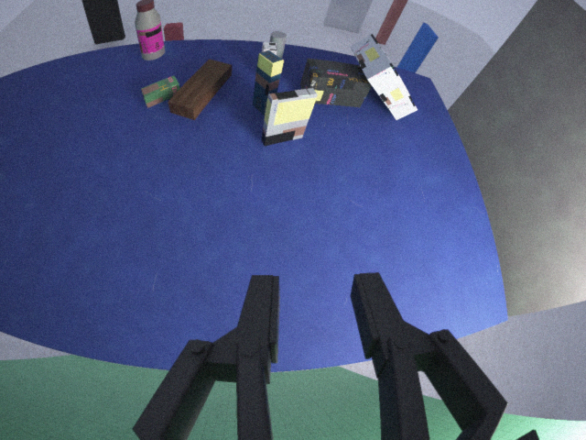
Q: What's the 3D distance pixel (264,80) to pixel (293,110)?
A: 6.3 centimeters
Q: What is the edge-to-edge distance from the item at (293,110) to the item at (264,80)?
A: 4.0 centimeters
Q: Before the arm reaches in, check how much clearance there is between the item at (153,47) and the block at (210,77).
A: 10.7 centimeters
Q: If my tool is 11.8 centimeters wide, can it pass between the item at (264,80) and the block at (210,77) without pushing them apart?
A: no
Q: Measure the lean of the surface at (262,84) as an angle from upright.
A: 0°
